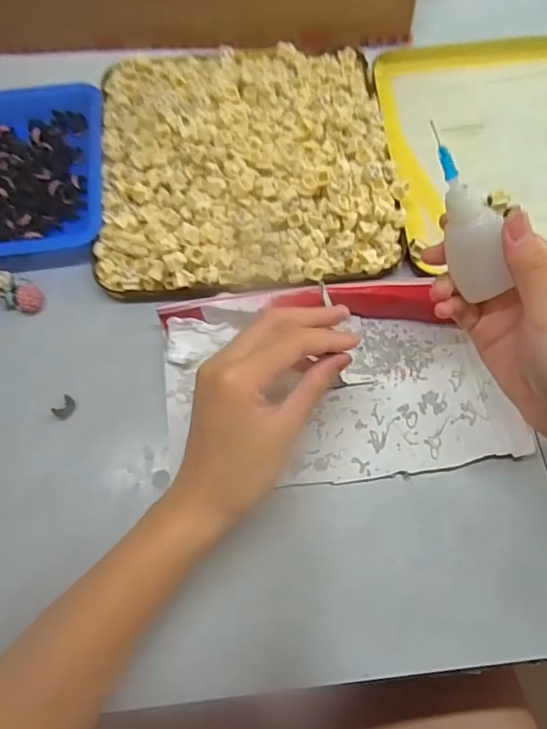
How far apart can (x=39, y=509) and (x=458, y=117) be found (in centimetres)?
45.9

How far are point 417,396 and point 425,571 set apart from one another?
0.370 feet

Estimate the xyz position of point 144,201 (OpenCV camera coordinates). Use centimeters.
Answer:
(-10.2, -12.8, 38.7)

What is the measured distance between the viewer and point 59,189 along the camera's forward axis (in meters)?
0.400

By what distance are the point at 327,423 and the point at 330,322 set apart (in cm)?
7.7

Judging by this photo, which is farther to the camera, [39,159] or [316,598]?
[39,159]

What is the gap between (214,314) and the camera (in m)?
0.348

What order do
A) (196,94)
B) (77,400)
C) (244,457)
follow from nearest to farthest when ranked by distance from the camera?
1. (244,457)
2. (77,400)
3. (196,94)

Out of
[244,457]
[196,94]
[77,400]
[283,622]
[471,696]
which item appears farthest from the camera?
[471,696]

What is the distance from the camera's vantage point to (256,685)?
28.6 cm

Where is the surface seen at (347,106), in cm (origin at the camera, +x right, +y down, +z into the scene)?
(6.4, -22.2, 42.4)

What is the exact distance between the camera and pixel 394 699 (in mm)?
451

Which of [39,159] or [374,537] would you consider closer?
[374,537]

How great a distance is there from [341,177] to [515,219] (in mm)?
153

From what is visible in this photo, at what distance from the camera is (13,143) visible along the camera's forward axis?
420 millimetres

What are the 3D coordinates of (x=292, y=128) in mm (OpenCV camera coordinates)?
(17, -201, 420)

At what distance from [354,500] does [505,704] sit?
0.964ft

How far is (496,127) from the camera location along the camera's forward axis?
1.405ft

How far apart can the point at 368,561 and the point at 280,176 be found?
28.7 cm

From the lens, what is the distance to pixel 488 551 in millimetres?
307

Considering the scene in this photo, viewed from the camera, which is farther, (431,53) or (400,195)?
(431,53)

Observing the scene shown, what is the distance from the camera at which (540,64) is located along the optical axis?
1.453 ft

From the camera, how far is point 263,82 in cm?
41.5
